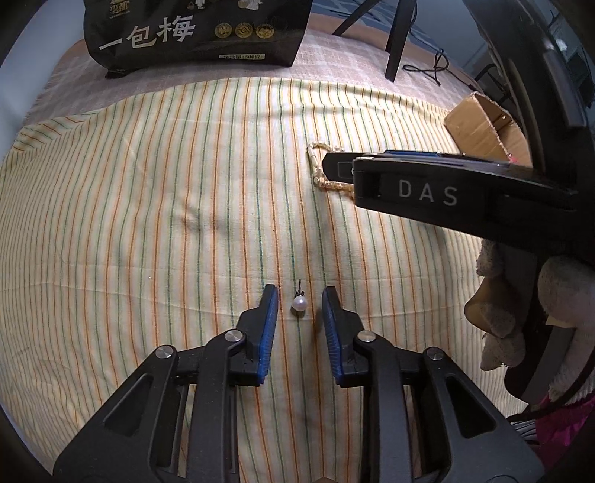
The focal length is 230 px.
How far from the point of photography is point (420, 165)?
0.063 meters

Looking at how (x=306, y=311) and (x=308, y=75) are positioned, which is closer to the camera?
(x=306, y=311)

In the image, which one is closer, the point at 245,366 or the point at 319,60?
the point at 245,366

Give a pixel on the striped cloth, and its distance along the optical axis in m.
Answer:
(149, 208), 0.123 m

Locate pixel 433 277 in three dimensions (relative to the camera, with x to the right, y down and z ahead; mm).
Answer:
(106, 34, 154)

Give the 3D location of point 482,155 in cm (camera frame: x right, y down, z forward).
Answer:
(20.4, -8.7, 18.1)

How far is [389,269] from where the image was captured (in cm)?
14.7

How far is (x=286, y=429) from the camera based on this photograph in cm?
10.3

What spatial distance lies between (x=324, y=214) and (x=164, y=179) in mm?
110

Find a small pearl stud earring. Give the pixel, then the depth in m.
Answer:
(299, 304), 0.126 m

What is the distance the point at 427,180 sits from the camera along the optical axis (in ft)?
0.206

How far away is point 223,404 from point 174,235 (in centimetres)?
10.6

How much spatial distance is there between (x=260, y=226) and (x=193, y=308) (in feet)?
0.207

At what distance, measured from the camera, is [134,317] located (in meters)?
0.102

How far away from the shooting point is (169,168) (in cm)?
13.4

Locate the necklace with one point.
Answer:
(319, 175)

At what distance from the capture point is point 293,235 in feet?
0.459

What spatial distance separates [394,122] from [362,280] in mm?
162

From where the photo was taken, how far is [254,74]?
0.180m
